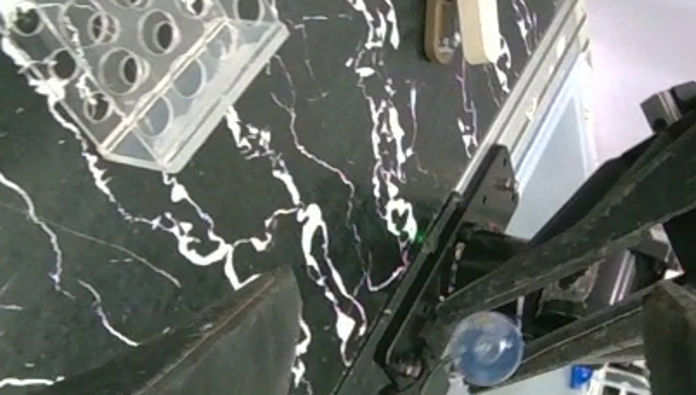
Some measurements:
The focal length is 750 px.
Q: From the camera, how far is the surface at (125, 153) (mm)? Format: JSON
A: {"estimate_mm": 276}
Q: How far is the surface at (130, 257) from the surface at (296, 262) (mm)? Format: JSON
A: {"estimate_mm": 104}
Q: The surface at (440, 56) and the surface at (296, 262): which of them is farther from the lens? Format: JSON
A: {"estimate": "surface at (440, 56)"}
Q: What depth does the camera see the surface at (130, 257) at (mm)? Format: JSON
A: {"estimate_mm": 304}
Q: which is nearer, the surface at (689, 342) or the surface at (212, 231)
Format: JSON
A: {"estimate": "surface at (689, 342)"}
